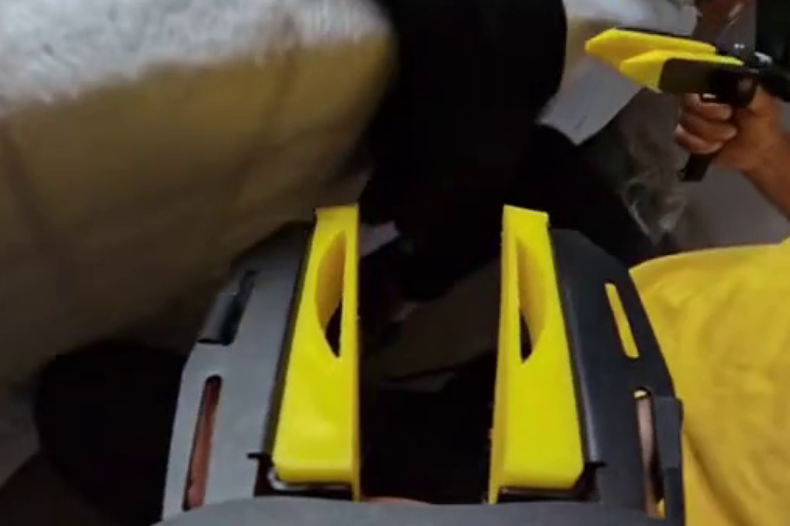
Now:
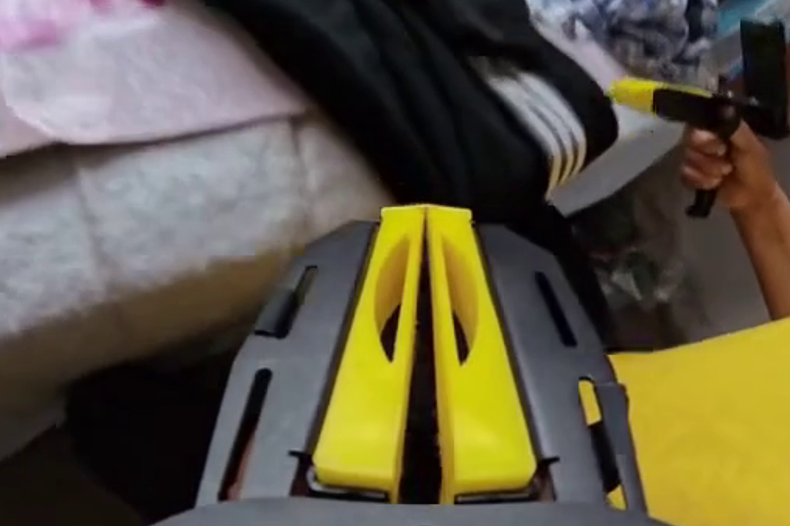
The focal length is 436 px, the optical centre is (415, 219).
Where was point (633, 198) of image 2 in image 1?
[625, 132]
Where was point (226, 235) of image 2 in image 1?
[173, 37]
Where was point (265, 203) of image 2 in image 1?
[230, 3]
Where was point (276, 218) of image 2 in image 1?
[245, 20]
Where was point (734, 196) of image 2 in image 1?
moved
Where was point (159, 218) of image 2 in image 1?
[77, 16]
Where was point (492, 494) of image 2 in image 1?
on the gripper
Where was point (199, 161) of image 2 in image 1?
out of view
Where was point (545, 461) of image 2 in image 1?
on the gripper
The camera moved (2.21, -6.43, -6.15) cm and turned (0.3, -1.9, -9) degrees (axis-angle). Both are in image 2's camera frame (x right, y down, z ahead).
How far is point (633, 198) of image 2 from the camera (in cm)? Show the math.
Same point in image 1: (625, 132)
Lens distortion: too large to triangulate
Estimated depth ≈ 116.0 cm
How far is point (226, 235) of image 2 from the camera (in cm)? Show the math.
Same point in image 1: (173, 37)
Lens distortion: too large to triangulate
Estimated depth ≈ 16.6 cm
